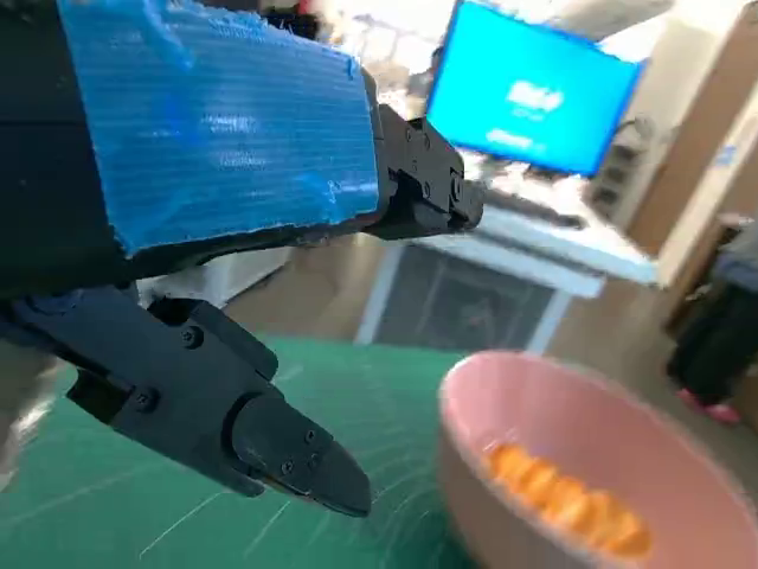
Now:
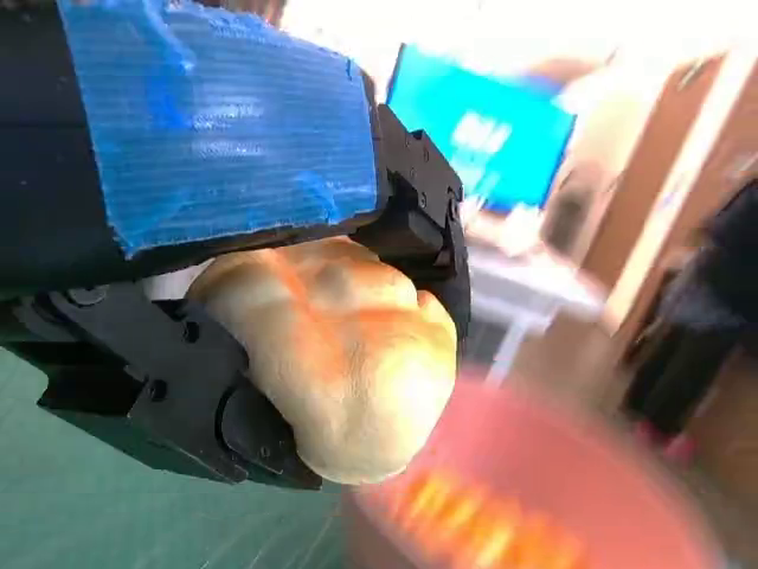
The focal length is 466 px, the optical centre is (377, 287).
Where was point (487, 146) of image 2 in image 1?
[544, 103]
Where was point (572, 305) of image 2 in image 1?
[626, 267]
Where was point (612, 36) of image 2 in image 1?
out of view
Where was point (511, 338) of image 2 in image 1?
[561, 299]
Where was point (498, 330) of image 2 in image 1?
[548, 290]
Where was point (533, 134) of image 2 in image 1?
[592, 89]
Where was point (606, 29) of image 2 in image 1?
out of view
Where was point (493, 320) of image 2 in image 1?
[543, 281]
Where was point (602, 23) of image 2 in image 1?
out of view
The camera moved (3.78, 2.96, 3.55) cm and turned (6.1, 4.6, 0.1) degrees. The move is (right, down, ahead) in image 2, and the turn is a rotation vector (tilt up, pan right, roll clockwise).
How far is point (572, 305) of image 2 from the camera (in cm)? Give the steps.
Match in image 1: (626, 267)
Lens distortion: small
With the camera's turn undone = (626, 267) rotated by (-6.1, -4.6, -0.1) degrees = (580, 316)
Parallax in y = 316 - 305 = 11 px
Pixels from centre = 316 - 287 = 29 px
Depth = (focal length * move down - pixels from centre * move ahead) / parallax = (466 * 2.96 - 29 * 3.55) / 11 = (1379.36 - 102.95) / 11 = 1276.41 / 11 = 116.0 cm
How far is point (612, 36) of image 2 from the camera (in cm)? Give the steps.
Match in image 1: out of view, so can't triangulate
Depth by eye ≈ 360.8 cm
